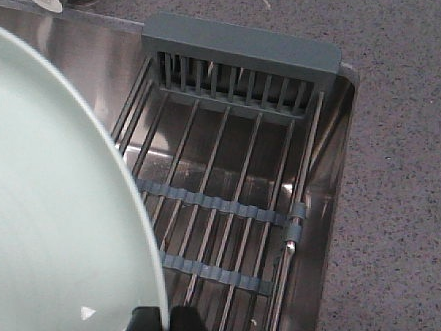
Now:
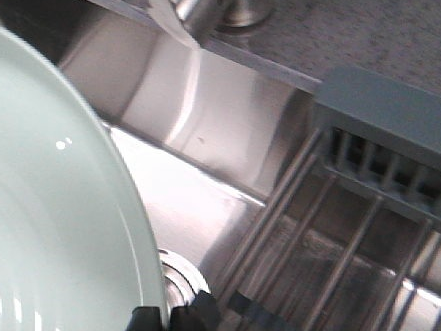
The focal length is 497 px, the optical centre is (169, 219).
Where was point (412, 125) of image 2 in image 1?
[203, 39]
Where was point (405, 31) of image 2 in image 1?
out of view
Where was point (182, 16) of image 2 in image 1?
out of view
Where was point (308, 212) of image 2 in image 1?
[157, 116]
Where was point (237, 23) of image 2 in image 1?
out of view
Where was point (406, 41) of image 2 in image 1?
out of view
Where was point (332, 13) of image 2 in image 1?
out of view
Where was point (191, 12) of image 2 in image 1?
out of view
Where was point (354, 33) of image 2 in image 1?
out of view
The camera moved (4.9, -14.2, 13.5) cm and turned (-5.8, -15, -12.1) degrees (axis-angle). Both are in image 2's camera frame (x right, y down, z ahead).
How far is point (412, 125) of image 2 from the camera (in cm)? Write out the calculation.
In image 1: (203, 39)
Lens distortion: small
Without the rotation = (203, 39) rotated by (5.8, 15, 12.1) degrees = (391, -7)
Disparity in y = -7 − 125 = -132 px
Pixels from centre = -7 − 219 = -226 px
Depth = (focal length × move down − pixels from centre × move ahead) ÷ disparity = (497 × (-14.2) − (-226) × 13.5) ÷ (-132) = (-7057.4 − (-3051)) ÷ (-132) = -4006.4 ÷ (-132) = 30.4 cm
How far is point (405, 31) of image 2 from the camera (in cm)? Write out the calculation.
In image 1: out of view, so can't triangulate
Depth by eye ≈ 33.8 cm
